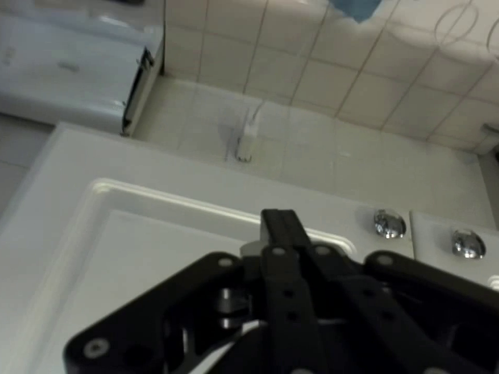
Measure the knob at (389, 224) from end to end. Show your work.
Real size ≈ 2.8 cm
Edges: (374, 224), (405, 224)
Size in the image = 405 − 374 = 31 px
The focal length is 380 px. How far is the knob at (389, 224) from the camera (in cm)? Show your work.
Depth = focal length × real size ÷ size in the image = 380 × 2.8 ÷ 31 = 34.3 cm
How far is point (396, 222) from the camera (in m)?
0.362
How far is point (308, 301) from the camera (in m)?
0.095
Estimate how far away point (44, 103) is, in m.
0.706
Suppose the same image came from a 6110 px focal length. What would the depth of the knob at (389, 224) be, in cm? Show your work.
Depth = focal length × real size ÷ size in the image = 6110 × 2.8 ÷ 31 = 551.9 cm
